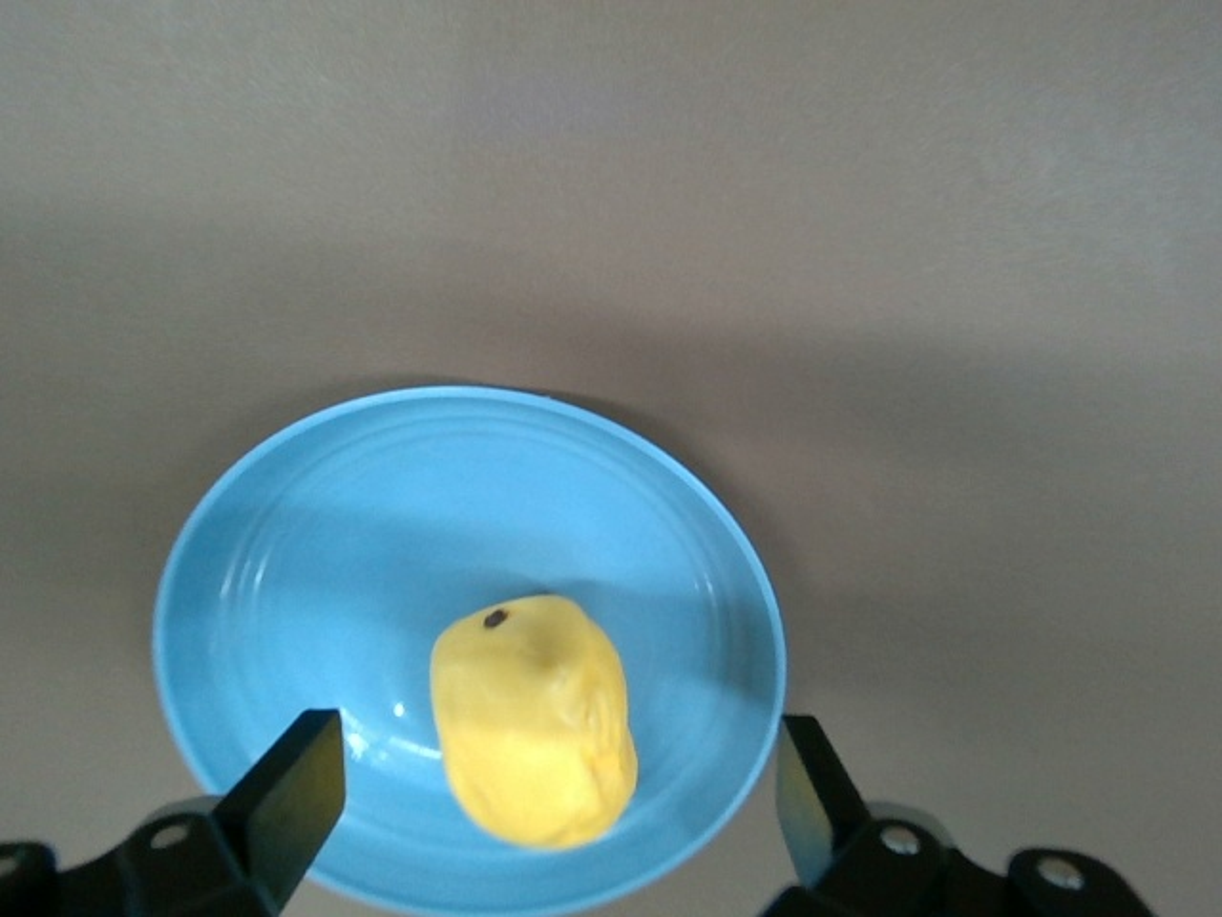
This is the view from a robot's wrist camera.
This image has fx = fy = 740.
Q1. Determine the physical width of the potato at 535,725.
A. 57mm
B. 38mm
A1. A

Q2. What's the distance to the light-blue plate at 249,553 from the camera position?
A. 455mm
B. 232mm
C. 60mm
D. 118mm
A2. B

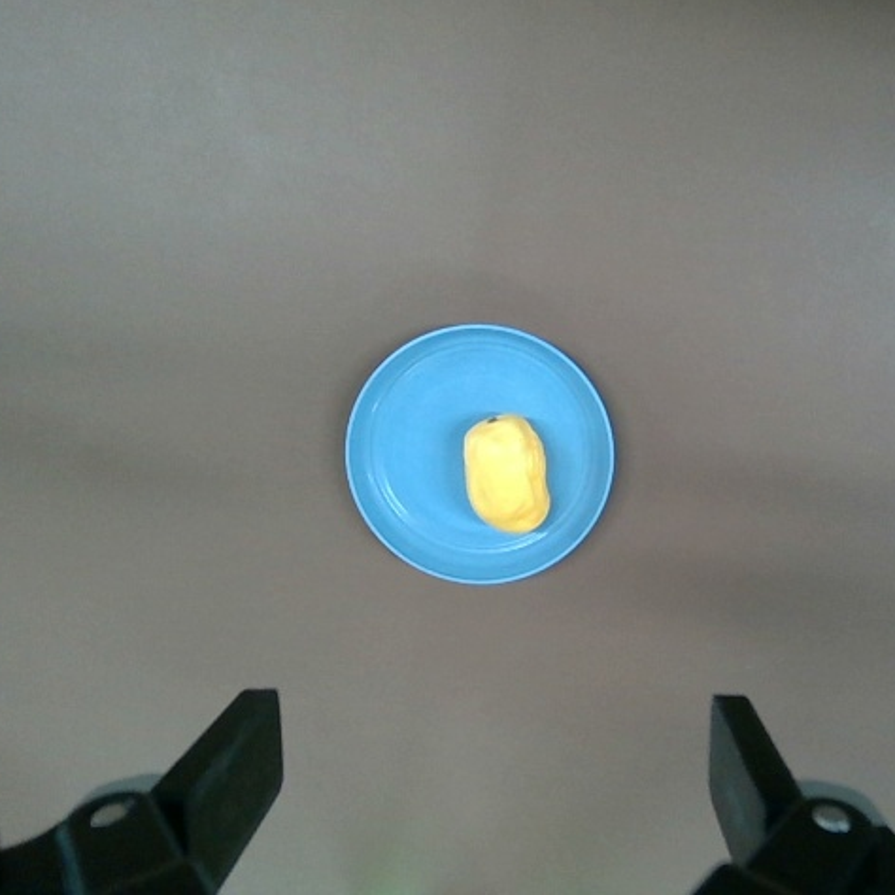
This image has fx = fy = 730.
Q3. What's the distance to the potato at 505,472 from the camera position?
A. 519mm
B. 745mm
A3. A

